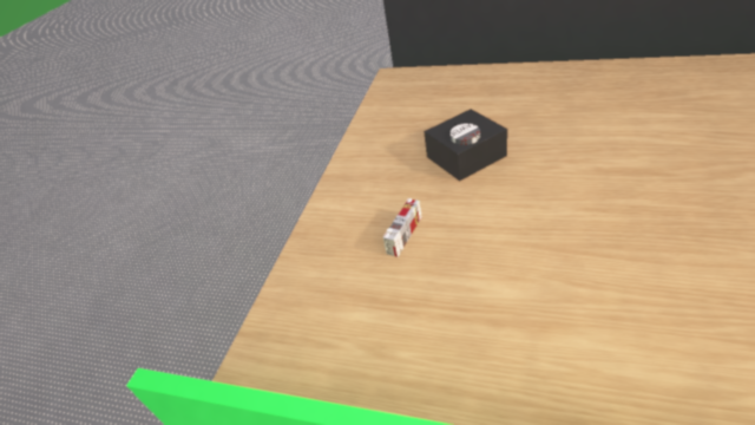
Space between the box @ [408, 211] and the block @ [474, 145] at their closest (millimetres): 106
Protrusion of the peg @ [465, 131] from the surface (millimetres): 10
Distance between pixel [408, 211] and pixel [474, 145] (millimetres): 169
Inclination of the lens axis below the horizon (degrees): 41
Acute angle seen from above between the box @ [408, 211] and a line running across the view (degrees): 63
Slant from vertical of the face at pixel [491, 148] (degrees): 0
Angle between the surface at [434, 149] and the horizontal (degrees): 90
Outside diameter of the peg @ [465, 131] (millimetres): 48
